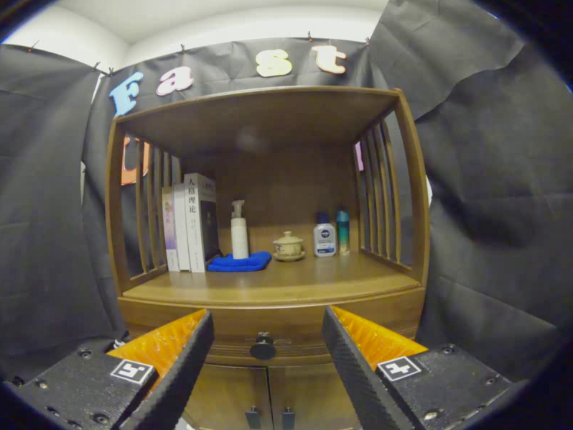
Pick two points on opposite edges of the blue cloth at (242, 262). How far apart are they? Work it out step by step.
True size ≈ 15.6 cm
Edge pixels: (208, 266), (270, 259)
Size in pixels = sqrt((270 - 208)^2 + (266 - 259)^2) = 62 px
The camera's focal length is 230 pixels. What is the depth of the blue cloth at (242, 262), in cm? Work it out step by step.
Depth = focal length * true size / size in pixels = 230 * 15.6 / 62 = 57.9 cm
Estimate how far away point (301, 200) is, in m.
0.673
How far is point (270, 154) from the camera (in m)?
0.677
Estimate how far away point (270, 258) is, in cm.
63.0
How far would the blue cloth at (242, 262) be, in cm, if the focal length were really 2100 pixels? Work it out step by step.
Depth = focal length * true size / size in pixels = 2100 * 15.6 / 62 = 528.4 cm
